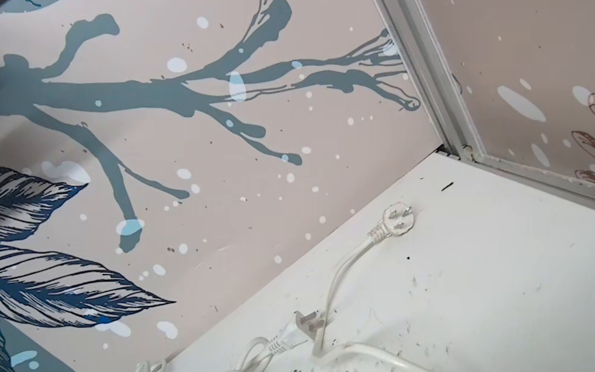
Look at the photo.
The z-distance from the camera to the surface at (71, 145) is 51 cm.
A straight line from the surface at (169, 99) to the surface at (401, 64) would be 28 cm long.
The camera sees the surface at (238, 116) at a depth of 53 cm.
Checking the surface at (518, 196) against the surface at (401, 64), the farther from the camera turns out to be the surface at (401, 64).
